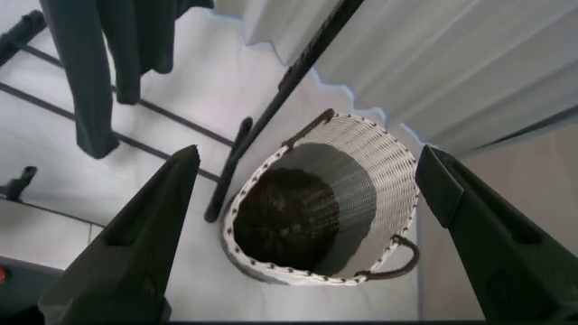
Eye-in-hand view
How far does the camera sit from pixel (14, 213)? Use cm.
51.3 centimeters.

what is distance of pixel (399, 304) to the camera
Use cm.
110.6 centimeters.

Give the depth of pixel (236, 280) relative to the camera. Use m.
0.878 meters.

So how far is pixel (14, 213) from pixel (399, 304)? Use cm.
117.8 centimeters.

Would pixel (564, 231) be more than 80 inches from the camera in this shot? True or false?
False.

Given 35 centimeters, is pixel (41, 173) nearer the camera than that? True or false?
False.

